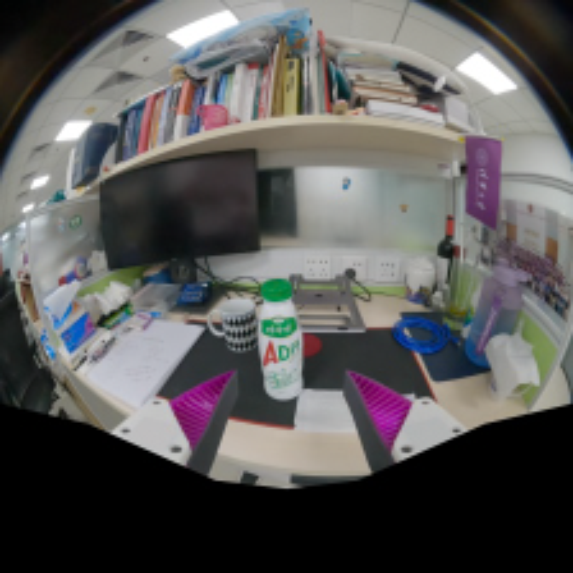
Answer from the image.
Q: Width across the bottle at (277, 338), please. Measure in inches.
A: 2.2 in.
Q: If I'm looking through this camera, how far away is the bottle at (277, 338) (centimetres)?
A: 29.4 cm.
